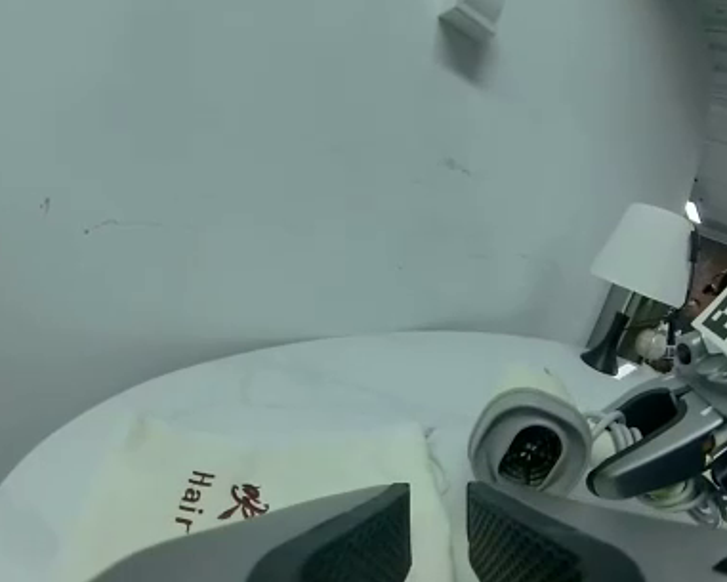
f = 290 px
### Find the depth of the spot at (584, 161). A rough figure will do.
About 59 centimetres

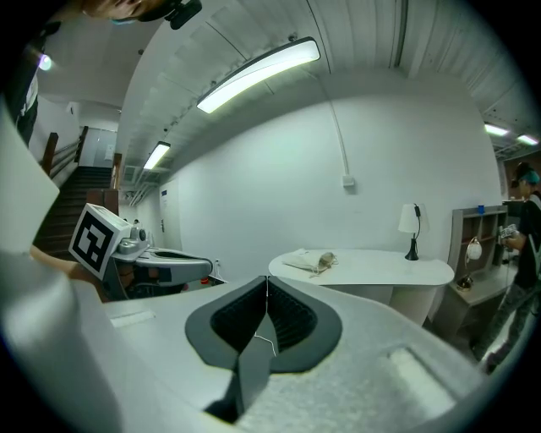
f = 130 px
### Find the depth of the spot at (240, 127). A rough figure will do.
About 147 centimetres

